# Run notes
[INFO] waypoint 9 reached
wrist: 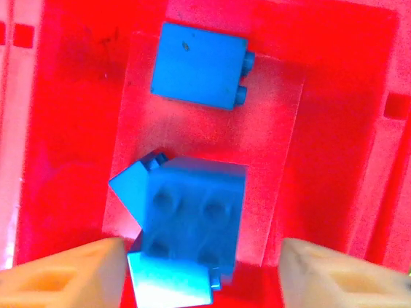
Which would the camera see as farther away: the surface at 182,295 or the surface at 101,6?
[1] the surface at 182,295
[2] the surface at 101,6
[1]
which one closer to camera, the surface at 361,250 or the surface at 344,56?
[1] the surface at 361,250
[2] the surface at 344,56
[1]
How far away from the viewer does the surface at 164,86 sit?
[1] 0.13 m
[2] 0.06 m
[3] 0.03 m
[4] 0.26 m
[1]
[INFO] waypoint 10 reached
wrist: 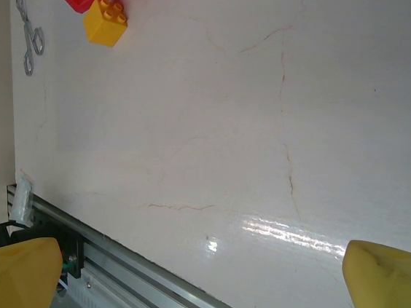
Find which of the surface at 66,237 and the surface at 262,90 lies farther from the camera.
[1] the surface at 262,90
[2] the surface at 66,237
[2]
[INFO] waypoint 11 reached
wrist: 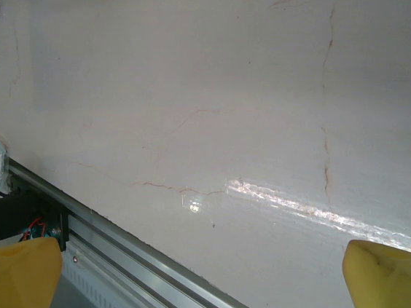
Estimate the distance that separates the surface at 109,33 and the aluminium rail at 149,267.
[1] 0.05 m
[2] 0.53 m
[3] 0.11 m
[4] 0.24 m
[4]
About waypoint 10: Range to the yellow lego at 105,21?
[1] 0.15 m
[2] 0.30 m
[2]
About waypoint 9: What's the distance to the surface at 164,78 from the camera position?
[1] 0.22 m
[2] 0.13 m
[2]
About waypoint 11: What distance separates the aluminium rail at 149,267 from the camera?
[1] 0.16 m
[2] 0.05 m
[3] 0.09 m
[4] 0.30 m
[4]
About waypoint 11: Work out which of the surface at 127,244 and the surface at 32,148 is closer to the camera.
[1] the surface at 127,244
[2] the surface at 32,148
[1]
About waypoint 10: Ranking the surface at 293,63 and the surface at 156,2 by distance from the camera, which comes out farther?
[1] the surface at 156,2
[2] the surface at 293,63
[1]
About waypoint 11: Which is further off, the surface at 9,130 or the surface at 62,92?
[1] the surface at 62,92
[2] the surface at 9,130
[2]
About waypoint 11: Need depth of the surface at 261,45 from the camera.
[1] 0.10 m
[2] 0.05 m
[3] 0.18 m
[3]
